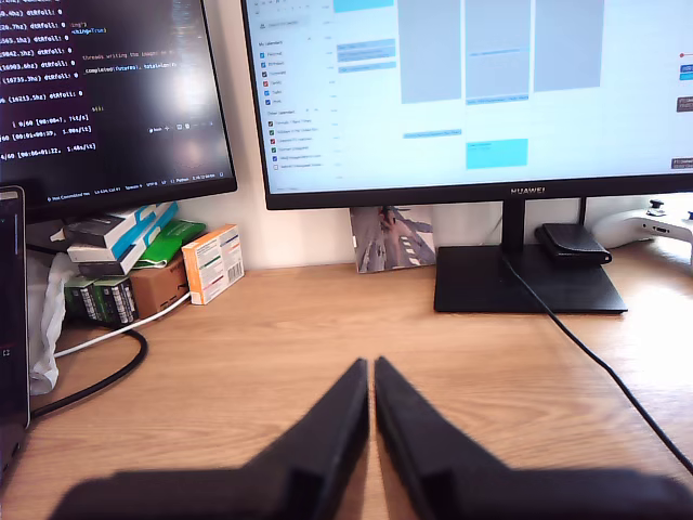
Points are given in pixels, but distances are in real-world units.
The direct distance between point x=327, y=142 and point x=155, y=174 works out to 22.2 cm.
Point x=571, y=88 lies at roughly 49.4 cm from the camera.
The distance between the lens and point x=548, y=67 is 49.1 cm.
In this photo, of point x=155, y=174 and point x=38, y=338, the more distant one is point x=155, y=174.
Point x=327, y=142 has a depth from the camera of 54.7 cm.
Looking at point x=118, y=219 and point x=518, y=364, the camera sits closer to point x=518, y=364.
